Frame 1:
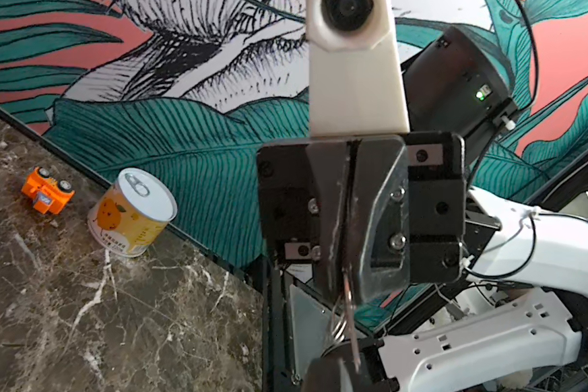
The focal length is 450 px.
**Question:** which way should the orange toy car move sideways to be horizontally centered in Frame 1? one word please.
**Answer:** right

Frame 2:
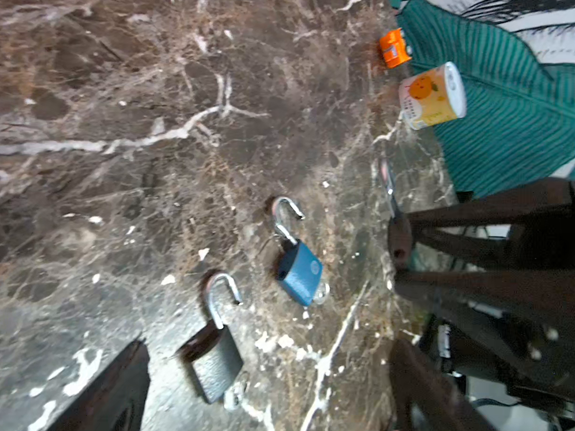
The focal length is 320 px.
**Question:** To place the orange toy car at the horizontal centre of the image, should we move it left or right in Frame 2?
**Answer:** left

